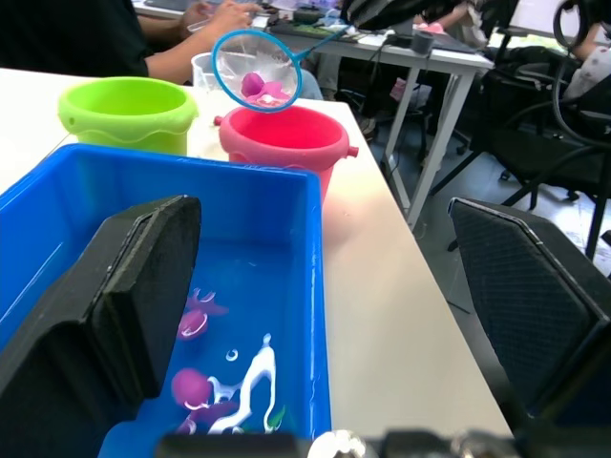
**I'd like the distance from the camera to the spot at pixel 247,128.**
approximately 33.1 centimeters

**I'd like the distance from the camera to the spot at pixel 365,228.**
approximately 37.7 centimeters

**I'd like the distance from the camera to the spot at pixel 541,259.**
approximately 6.5 centimeters

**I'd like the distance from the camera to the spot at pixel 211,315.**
approximately 24.1 centimeters

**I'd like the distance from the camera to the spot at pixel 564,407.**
approximately 6.2 centimeters

